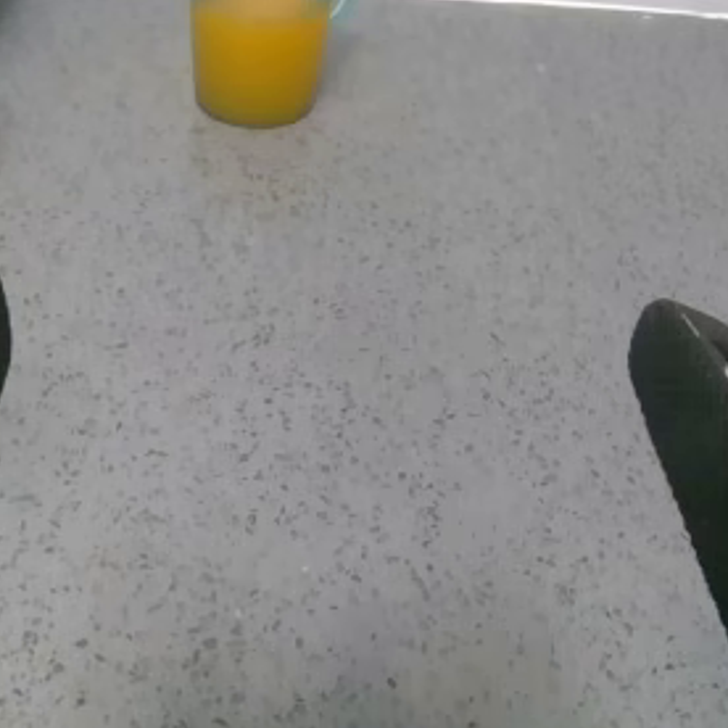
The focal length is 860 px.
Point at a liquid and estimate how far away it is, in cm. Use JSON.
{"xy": [262, 3], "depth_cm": 43.7}
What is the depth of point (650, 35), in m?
0.607
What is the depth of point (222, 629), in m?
0.279
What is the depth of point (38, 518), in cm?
30.4
